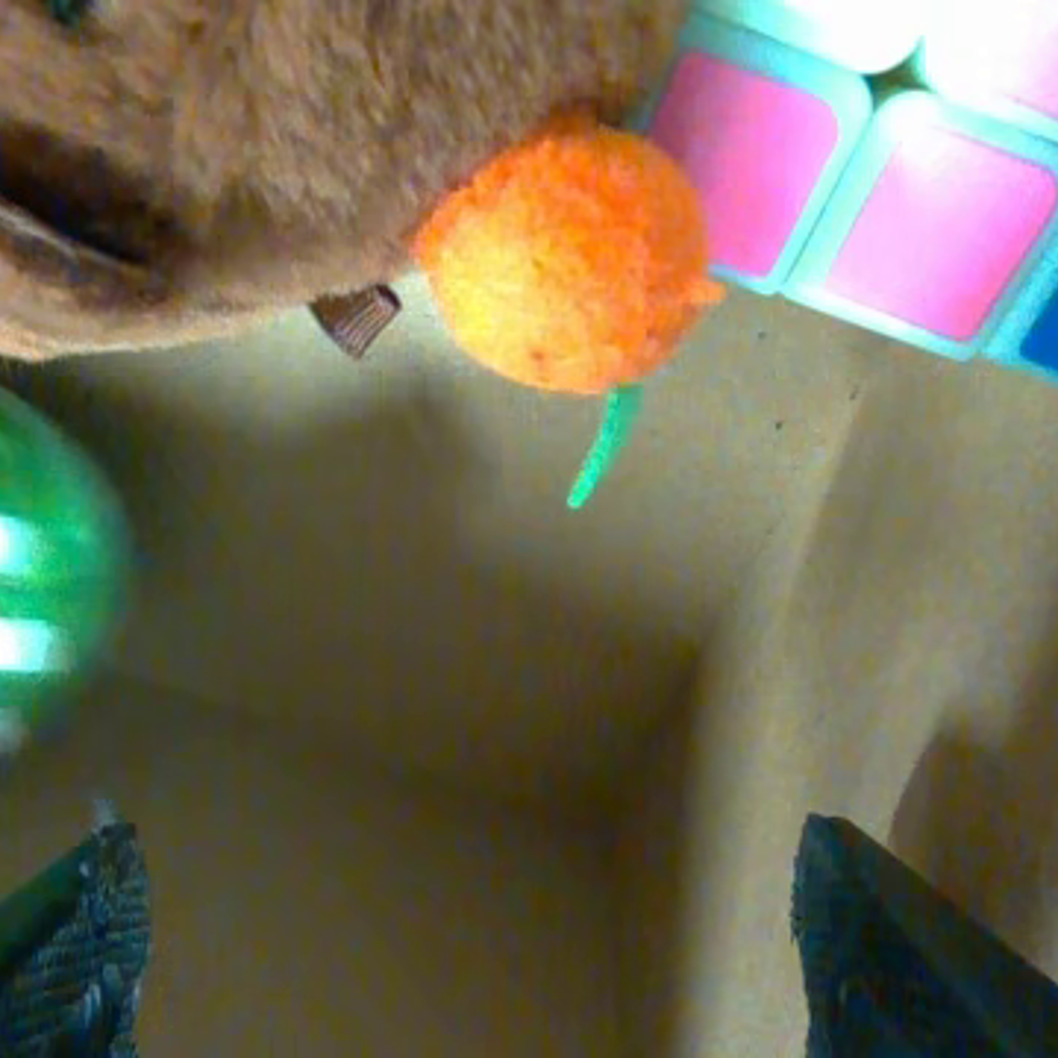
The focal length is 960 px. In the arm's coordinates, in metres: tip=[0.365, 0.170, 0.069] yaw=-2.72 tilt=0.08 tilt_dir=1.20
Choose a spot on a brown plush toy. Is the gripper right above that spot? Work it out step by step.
Brown plush toy: pixel (39, 174)
Going straight down, the gripper lands at: (475, 505)
Error right in the picture ~ -0.031 m
Error up in the picture ~ 0.065 m
Picture right, in the arm's axes = (cos(yaw), sin(yaw)) = (cos(-2.72), sin(-2.72)) = (-0.912, -0.409)
Picture up, in the arm's axes = (-sin(yaw), cos(yaw)) = (0.409, -0.912)
Move = error right * picture right + error up * picture up = -0.031 * (-0.912, -0.409) + 0.065 * (0.409, -0.912) = (0.055, -0.047) m
Goal = tip + move = (0.365, 0.170) + (0.055, -0.047) = (0.420, 0.123) m
Length of the move = sqrt(0.055**2 + (-0.047)**2) = 0.072 m
Lined up (within 0.02 m)? 0.072 >= 0.02, so no
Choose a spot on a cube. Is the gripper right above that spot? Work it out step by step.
Cube: pixel (956, 192)
Going straight down, the gripper lands at: (475, 505)
Error right in the picture ~ 0.042 m
Error up in the picture ~ 0.064 m
Picture right, in the arm's axes = (cos(yaw), sin(yaw)) = (cos(-2.72), sin(-2.72)) = (-0.912, -0.409)
Picture up, in the arm's axes = (-sin(yaw), cos(yaw)) = (0.409, -0.912)
Move = error right * picture right + error up * picture up = 0.042 * (-0.912, -0.409) + 0.064 * (0.409, -0.912) = (-0.012, -0.076) m
Goal = tip + move = (0.365, 0.170) + (-0.012, -0.076) = (0.353, 0.094) m
Length of the move = sqrt((-0.012)**2 + (-0.076)**2) = 0.077 m
Lined up (within 0.02 m)? 0.077 >= 0.02, so no
